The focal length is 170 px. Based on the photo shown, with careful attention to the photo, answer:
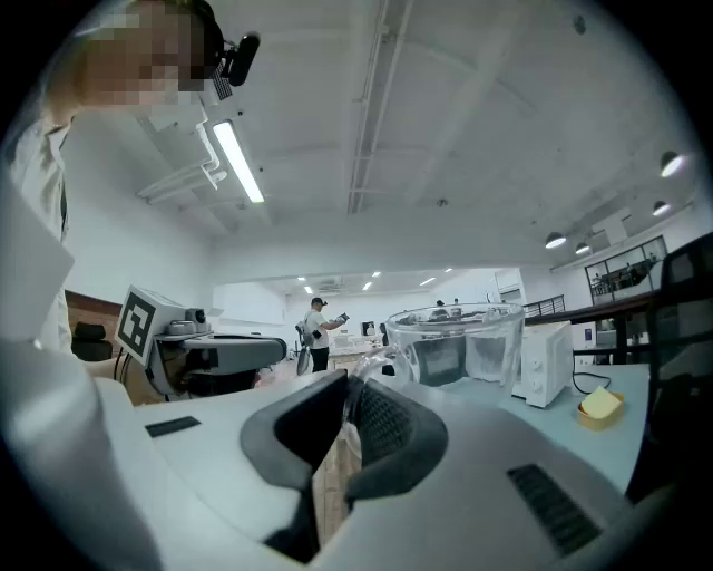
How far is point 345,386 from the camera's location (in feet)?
0.322

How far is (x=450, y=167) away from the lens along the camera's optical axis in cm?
224.1

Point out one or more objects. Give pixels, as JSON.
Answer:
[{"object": "cup", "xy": [457, 345]}]

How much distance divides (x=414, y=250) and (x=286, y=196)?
261.5 cm

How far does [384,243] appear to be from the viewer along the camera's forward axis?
3193 millimetres

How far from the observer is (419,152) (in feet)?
6.630

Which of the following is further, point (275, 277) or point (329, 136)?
point (275, 277)

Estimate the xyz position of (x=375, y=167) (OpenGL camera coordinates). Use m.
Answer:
(0.309, 1.825, -2.292)

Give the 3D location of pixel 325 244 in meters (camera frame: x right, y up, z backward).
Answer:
(-0.572, 0.774, -3.111)

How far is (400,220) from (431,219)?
27.64 inches

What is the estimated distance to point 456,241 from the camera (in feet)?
10.635

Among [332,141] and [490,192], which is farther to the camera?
[490,192]

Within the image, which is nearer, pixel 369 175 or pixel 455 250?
pixel 369 175

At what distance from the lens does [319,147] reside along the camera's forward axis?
72.97 inches

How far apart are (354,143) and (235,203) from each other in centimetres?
219.4

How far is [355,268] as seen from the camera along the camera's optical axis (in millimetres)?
3116

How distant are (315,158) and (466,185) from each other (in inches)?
107.29

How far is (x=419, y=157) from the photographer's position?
6.951 ft
